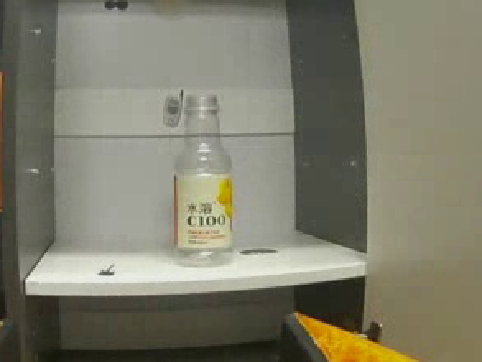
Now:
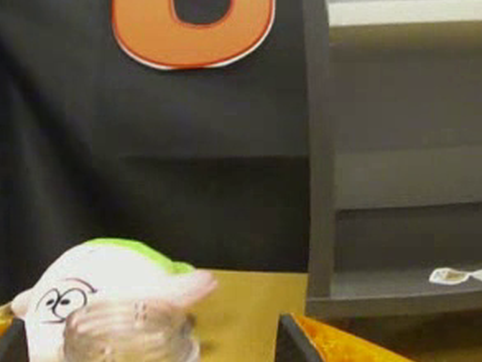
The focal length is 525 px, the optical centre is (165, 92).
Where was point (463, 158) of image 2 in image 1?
[166, 321]
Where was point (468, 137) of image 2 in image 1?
[170, 306]
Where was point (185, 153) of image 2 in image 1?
out of view
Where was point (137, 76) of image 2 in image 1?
out of view
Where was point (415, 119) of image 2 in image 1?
hidden
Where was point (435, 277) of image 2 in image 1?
out of view
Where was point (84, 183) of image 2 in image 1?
out of view
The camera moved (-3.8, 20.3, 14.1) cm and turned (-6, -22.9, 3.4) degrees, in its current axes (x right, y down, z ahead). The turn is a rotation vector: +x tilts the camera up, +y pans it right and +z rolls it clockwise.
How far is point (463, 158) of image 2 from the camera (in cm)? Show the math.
Match in image 1: (166, 321)
Lens distortion: too large to triangulate
Depth ≈ 51.3 cm
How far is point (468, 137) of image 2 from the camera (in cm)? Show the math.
Match in image 1: (170, 306)
Lens distortion: too large to triangulate
Depth ≈ 51.0 cm
